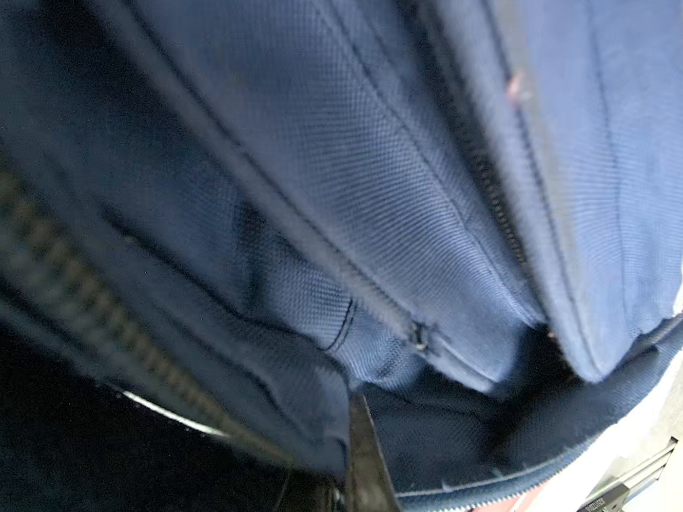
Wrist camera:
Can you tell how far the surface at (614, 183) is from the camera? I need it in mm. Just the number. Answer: 73
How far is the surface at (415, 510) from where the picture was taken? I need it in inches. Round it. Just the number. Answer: 4
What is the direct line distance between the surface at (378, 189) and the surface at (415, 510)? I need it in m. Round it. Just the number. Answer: 0.09
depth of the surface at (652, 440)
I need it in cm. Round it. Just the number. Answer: 49
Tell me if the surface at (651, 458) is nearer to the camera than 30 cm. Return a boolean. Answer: false
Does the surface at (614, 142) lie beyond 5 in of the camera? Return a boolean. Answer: false
